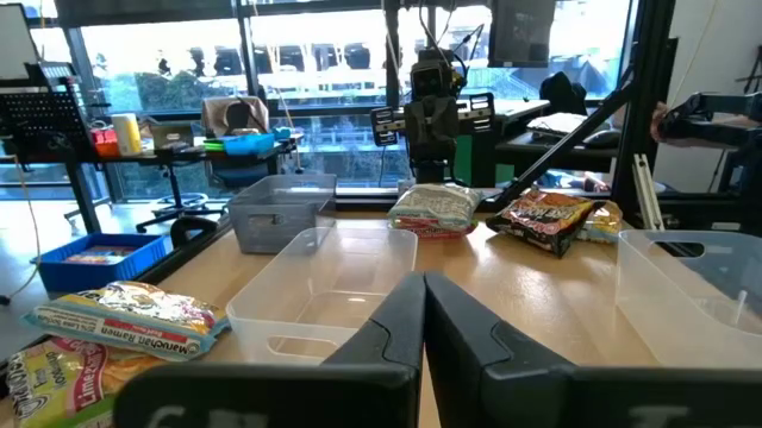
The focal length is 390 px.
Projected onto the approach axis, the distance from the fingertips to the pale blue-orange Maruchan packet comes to eighteen centimetres.
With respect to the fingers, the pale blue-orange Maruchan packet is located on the left.
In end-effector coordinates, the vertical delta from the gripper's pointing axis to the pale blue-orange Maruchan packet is thirteen centimetres down.
